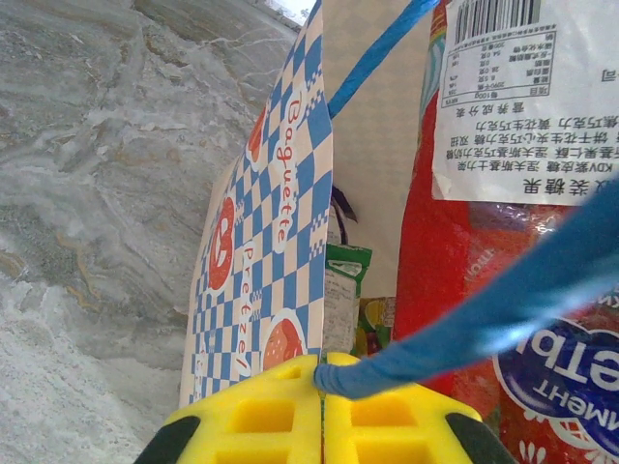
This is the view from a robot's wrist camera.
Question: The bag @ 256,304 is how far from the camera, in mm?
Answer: Somewhere near 147 millimeters.

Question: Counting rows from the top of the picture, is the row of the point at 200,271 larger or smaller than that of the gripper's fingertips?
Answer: The row number is smaller for the point at 200,271.

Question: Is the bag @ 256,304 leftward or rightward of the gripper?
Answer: That's left.

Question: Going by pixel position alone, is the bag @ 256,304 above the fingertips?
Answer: Yes.

